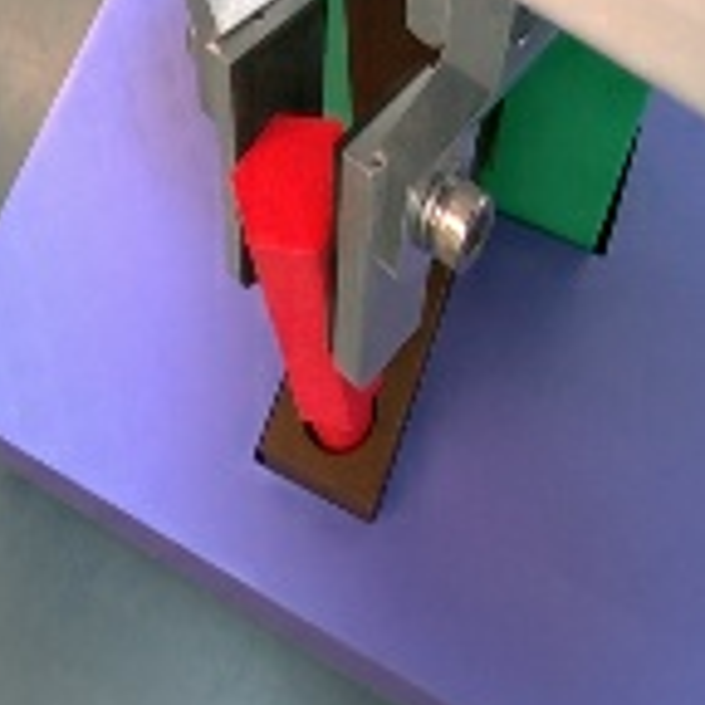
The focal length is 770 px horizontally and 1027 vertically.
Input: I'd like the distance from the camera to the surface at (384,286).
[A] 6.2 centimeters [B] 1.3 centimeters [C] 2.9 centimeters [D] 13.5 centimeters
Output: D
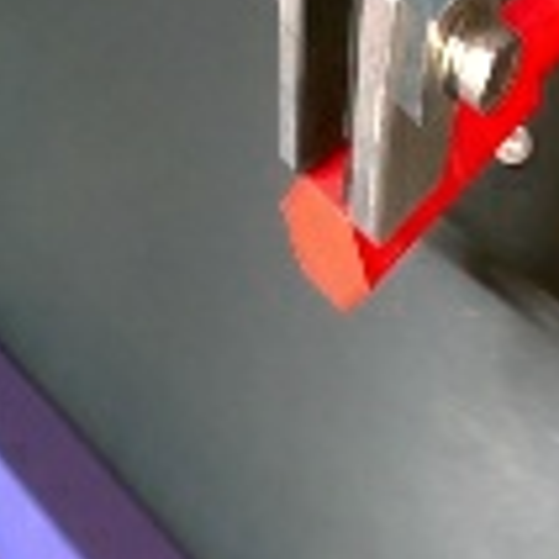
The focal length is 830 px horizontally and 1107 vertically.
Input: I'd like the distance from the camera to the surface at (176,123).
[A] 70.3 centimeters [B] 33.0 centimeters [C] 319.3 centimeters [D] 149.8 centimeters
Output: B
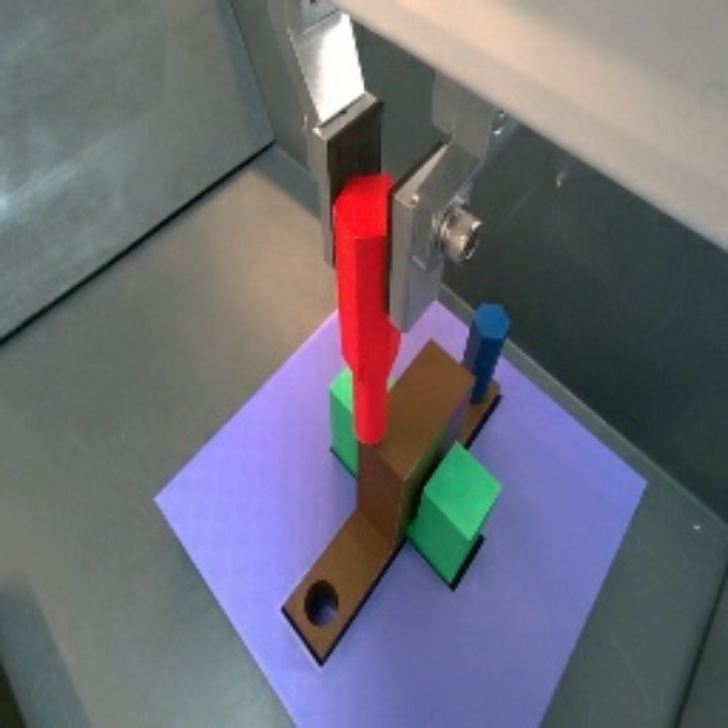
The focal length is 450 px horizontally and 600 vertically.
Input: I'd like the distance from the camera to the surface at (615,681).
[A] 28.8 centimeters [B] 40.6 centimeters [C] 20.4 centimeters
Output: A
